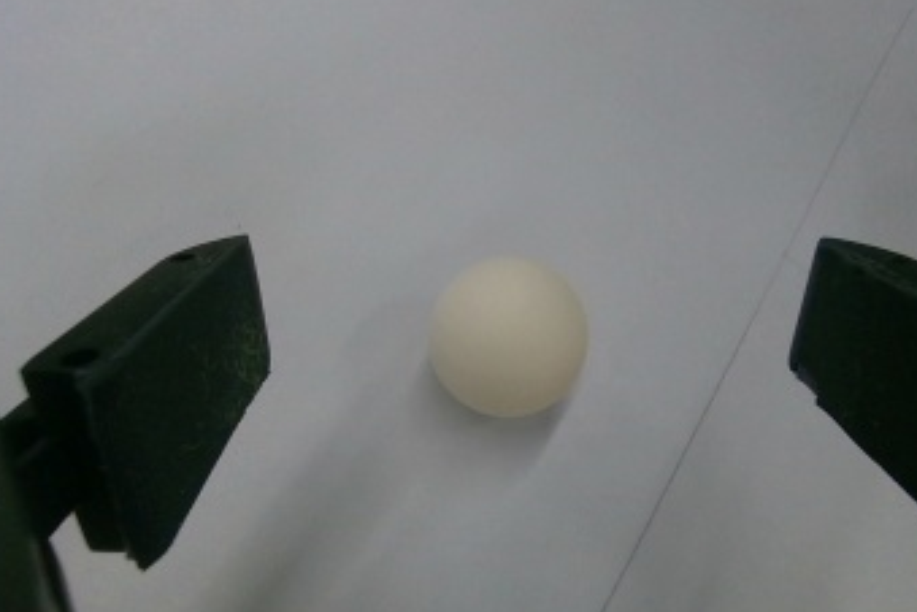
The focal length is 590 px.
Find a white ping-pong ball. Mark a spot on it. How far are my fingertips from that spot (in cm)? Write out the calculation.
Where the fingertips would meet: pixel (517, 288), depth ≈ 10.8 cm
White ping-pong ball: pixel (507, 337), depth ≈ 13.2 cm
Ahead = object depth − fingertip depth = 13.2 − 10.8 = 2.4 cm
Right of the fingertips ≈ -0.1 cm
Down from the fingertips ≈ 1.0 cm
Total distance = √(ahead² + right² + down²) = √(2.4² + (-0.1)² + 1.0²) = 2.6 cm
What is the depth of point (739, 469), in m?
0.168
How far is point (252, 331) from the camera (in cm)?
8.9
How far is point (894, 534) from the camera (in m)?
0.170
